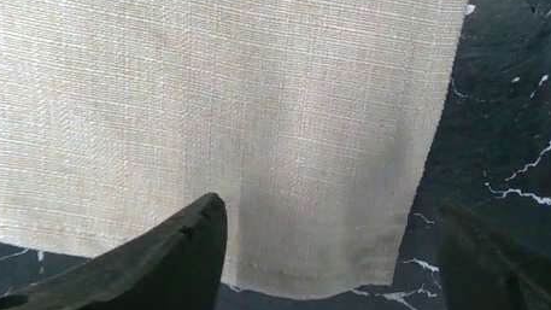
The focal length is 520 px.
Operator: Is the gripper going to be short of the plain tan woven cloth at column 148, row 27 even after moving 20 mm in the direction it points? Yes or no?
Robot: yes
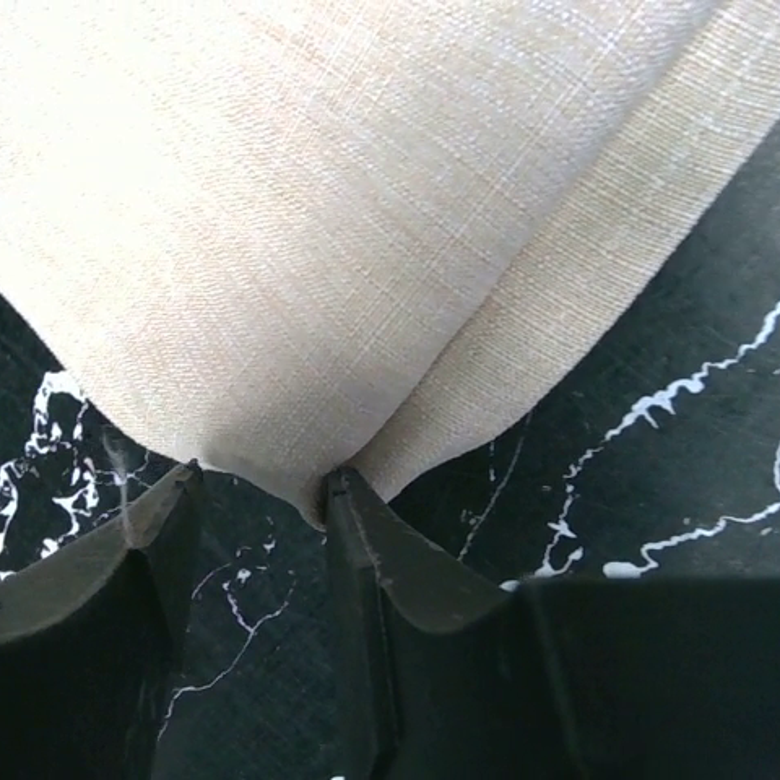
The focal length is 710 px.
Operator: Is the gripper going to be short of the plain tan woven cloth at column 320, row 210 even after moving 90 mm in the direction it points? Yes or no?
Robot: no
